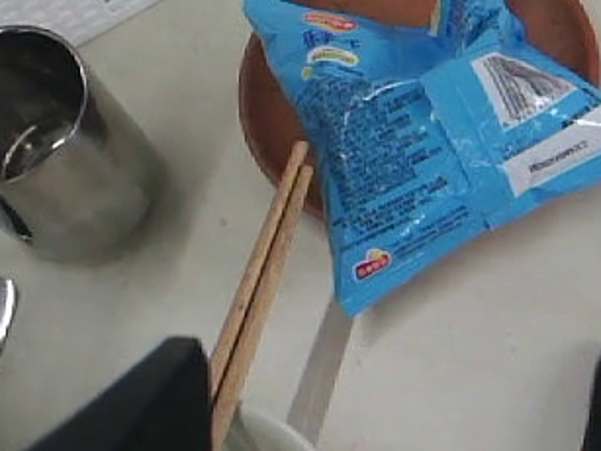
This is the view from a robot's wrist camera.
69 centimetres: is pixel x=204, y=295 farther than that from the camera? no
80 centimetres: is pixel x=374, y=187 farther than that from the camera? no
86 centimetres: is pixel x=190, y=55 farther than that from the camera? no
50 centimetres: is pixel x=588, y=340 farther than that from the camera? no
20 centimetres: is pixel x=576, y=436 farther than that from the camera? yes
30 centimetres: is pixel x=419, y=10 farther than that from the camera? yes
